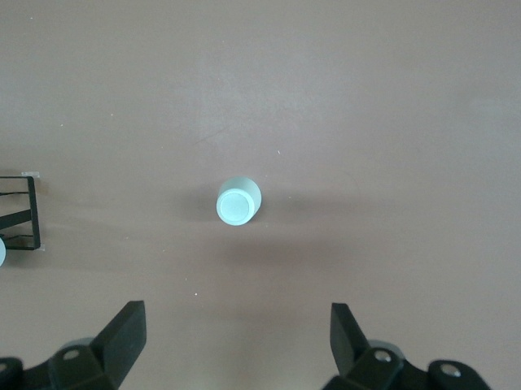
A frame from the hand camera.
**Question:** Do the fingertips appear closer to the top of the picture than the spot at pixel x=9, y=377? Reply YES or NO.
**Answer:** YES.

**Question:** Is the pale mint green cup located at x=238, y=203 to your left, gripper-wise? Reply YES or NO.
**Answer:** YES

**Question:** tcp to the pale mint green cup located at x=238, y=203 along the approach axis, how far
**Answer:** Estimated 30.2 cm.

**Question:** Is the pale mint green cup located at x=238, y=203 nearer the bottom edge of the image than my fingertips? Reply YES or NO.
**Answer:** NO.

